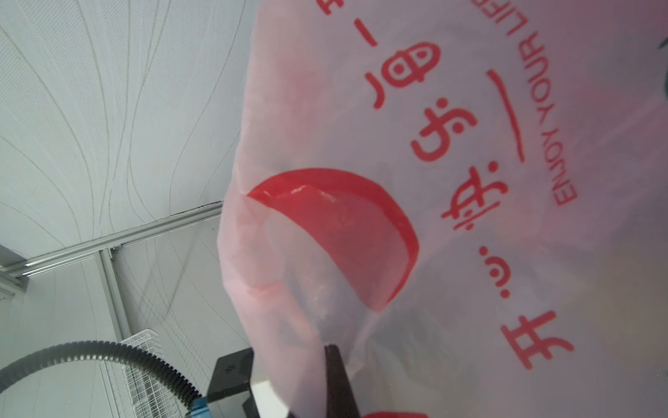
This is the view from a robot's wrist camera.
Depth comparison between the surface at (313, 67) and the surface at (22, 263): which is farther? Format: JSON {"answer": "surface at (22, 263)"}
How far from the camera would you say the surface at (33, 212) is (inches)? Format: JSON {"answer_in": 20.7}
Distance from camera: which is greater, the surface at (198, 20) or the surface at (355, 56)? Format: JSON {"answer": "surface at (198, 20)"}
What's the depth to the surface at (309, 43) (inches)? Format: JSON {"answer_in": 4.6}
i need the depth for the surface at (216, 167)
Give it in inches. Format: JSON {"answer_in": 29.2}
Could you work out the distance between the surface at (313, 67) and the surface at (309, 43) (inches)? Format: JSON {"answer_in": 0.4}
